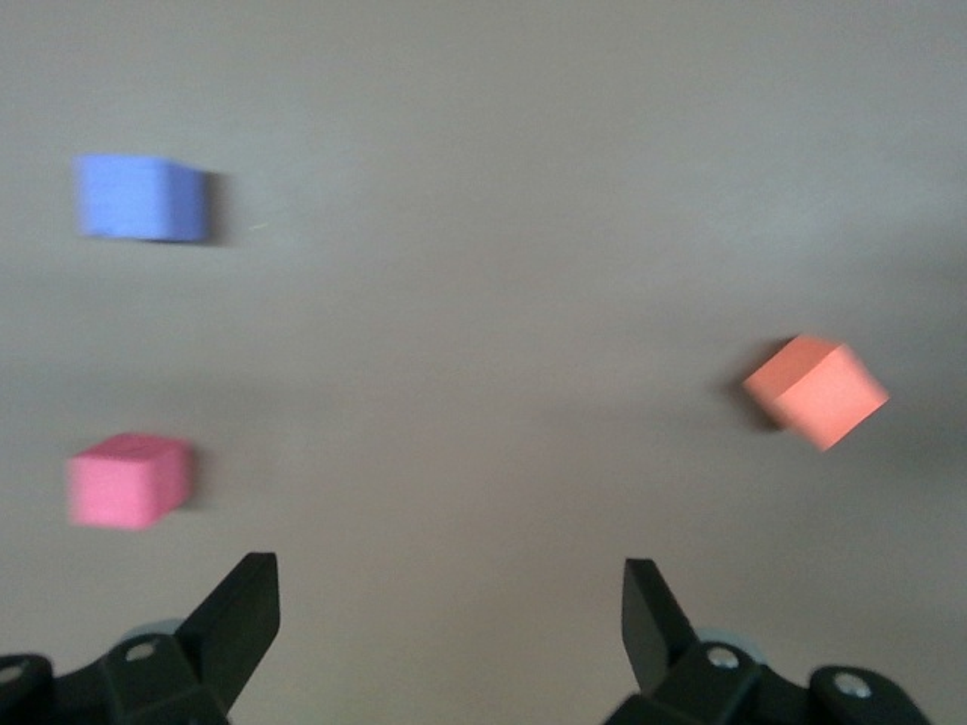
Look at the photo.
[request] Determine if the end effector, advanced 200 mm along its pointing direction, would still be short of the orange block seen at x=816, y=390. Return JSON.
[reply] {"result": true}
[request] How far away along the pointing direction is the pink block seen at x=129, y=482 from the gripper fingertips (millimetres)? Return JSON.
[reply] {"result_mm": 304}
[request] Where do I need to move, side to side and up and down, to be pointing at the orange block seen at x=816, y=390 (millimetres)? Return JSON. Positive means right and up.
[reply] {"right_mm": 268, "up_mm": 20}
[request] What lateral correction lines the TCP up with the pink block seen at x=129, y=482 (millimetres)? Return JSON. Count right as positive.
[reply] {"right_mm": -283}
